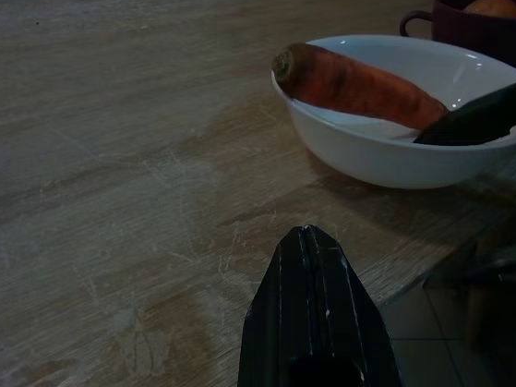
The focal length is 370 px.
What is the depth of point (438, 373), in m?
0.850
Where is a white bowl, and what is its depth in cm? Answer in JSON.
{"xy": [373, 151], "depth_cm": 17.1}
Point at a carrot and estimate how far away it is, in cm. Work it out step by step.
Position in the image: (318, 77)
Edges: (350, 113), (367, 65)
Span in the image = sqrt((367 - 350)^2 + (113 - 65)^2) = 51 px
Actual span ≈ 2.7 cm
Distance from the camera = focal length * actual span / span in the image = 370 * 2.7 / 51 = 19.6 cm
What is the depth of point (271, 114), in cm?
28.2
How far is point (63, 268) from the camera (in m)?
0.168
